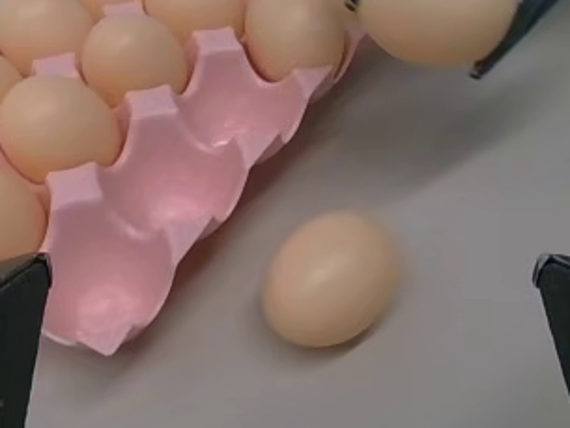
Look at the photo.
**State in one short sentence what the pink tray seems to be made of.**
The pink tray seems to be made of molded plastic.

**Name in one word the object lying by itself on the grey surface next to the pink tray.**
Egg

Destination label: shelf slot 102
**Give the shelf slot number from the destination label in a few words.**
Shelf slot 102

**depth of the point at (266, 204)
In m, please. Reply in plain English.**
About 0.272 m.

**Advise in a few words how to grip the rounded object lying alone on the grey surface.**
Gently, with light, even pressure

